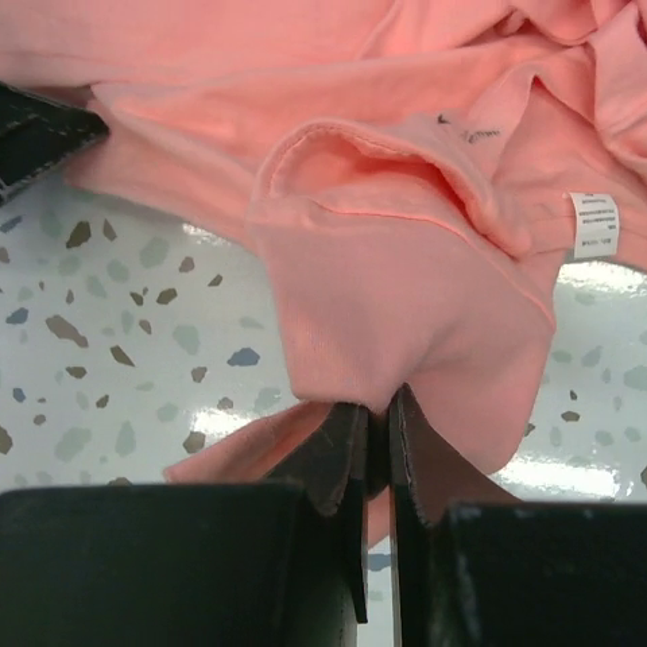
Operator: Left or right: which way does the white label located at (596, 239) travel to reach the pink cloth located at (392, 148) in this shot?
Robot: left
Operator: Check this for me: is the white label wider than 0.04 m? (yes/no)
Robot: no
